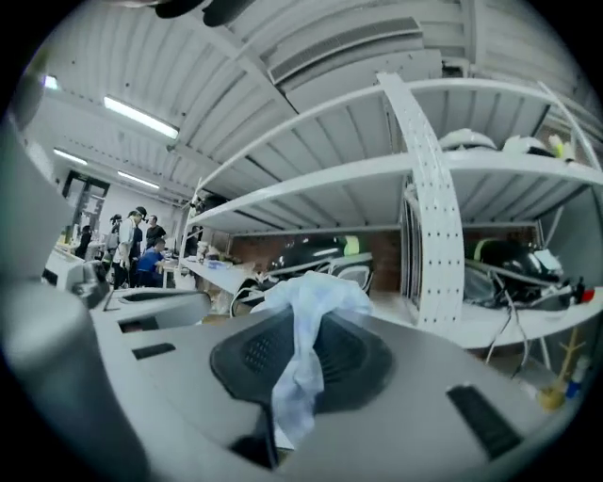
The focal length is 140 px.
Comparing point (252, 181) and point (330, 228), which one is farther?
point (252, 181)

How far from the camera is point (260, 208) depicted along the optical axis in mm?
817

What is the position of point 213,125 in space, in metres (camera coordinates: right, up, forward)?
(-1.353, 1.652, 1.538)

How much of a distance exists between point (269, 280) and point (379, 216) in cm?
65.5

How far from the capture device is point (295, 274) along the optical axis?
1.500 ft

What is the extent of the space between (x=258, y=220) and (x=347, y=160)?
778 millimetres

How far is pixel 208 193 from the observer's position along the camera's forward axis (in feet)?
4.931

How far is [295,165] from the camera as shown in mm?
1004

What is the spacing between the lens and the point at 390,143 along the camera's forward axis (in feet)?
2.188

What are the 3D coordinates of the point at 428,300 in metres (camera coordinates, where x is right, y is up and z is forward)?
(0.254, -0.130, 0.226)

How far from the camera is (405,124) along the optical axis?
30.8 centimetres

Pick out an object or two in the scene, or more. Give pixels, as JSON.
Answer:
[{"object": "cloth", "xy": [303, 315]}]

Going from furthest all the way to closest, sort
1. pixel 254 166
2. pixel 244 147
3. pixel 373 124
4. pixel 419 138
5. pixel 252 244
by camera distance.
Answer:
pixel 244 147 > pixel 252 244 > pixel 254 166 > pixel 373 124 > pixel 419 138

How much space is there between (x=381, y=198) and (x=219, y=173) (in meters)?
1.277

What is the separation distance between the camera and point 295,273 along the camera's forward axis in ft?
1.495

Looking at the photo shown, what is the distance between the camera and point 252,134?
1766mm

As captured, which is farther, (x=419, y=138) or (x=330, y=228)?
(x=330, y=228)

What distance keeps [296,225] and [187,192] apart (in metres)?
4.537
